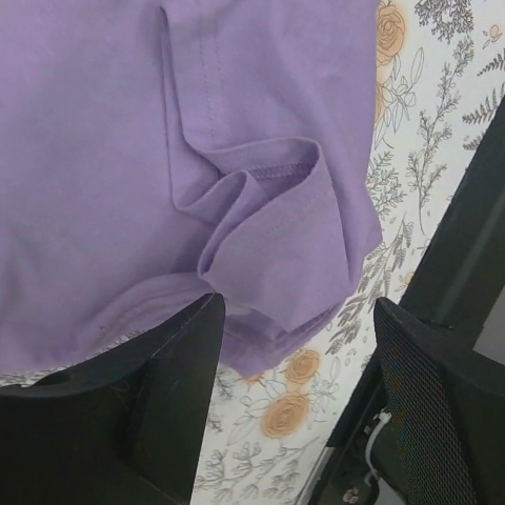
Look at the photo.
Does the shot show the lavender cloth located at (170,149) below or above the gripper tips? above
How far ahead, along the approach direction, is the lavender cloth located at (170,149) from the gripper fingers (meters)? ~0.073 m
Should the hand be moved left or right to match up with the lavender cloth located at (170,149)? left
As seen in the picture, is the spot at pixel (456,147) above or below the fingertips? above
